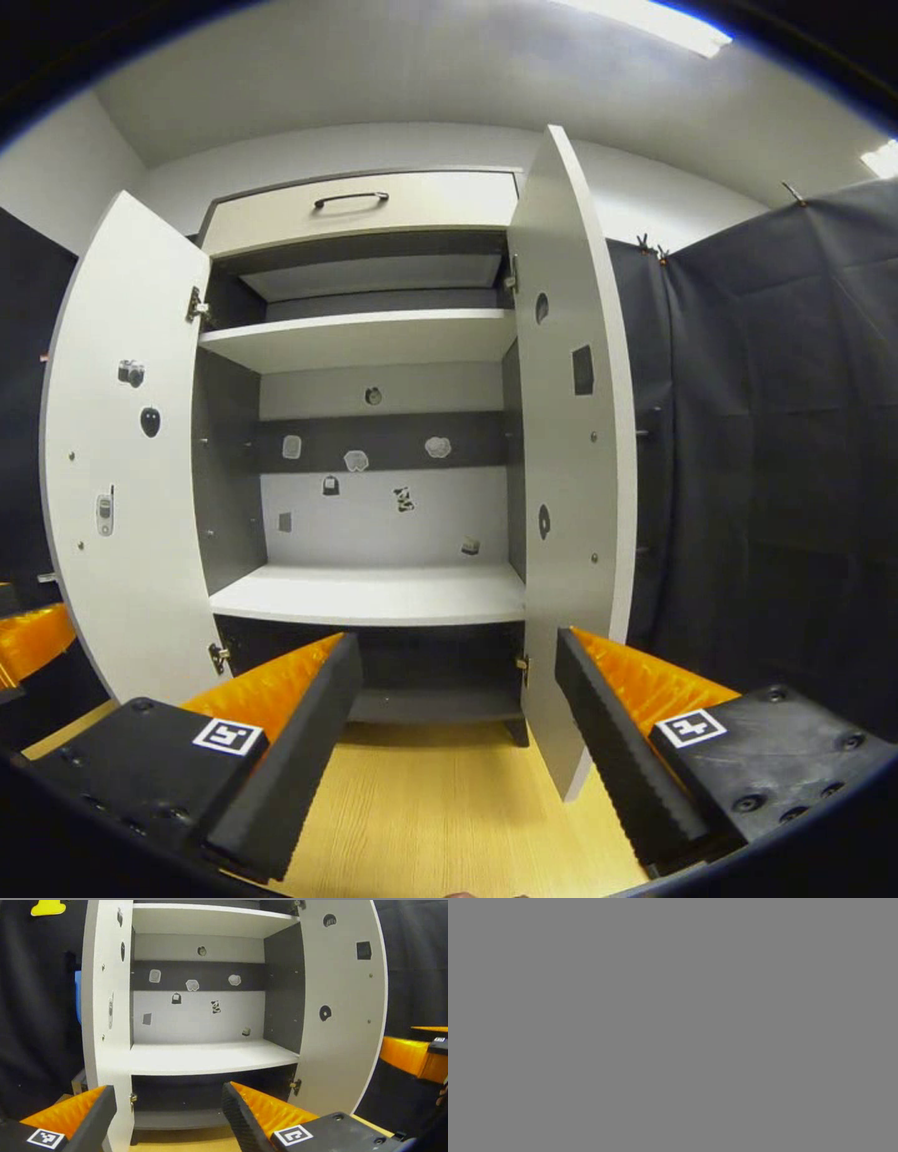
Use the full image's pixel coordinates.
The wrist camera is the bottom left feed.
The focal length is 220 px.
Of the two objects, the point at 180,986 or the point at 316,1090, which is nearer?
the point at 316,1090

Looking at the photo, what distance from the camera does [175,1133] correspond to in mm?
269

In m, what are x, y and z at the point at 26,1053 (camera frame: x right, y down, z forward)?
(-0.264, 0.061, 0.202)

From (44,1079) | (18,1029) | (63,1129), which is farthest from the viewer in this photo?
(44,1079)

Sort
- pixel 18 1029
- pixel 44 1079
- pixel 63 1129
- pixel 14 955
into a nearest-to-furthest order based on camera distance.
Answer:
1. pixel 63 1129
2. pixel 14 955
3. pixel 18 1029
4. pixel 44 1079

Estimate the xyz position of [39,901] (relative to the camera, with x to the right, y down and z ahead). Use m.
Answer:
(-0.230, -0.176, 0.152)

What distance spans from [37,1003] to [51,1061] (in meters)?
0.095

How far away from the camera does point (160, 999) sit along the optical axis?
0.257 m

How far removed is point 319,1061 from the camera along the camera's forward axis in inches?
8.14

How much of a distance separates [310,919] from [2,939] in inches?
15.30

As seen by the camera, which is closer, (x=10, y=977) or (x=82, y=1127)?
(x=82, y=1127)

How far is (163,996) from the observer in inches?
10.16

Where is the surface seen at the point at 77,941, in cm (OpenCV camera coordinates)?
(-17.5, -11.4, 19.5)

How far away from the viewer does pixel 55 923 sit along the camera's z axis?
17.3 cm

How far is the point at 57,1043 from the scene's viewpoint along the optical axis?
21.9 cm

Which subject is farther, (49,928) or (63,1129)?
(49,928)

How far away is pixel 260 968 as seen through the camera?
0.292 meters

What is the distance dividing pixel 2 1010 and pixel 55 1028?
94 mm

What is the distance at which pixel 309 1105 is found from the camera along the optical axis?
0.213 m

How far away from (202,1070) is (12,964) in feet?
0.920

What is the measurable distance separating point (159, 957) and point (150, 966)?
0.055 ft

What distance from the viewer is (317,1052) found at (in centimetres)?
21.0

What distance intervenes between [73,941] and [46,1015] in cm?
11.6
